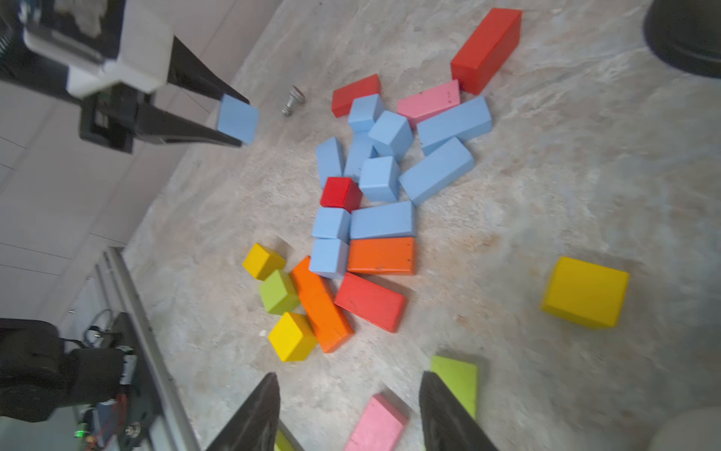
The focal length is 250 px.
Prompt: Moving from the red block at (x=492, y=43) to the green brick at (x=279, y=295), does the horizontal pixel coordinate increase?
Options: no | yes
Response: no

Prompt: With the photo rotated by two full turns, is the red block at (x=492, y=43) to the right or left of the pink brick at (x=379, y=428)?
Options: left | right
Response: right

